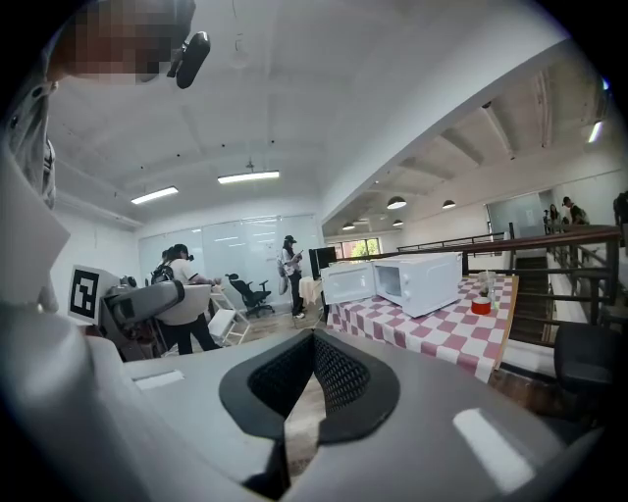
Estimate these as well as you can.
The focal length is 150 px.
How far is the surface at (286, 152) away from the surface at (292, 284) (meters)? 2.98
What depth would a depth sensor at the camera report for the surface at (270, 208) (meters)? 3.92
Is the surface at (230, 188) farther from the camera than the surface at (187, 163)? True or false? true
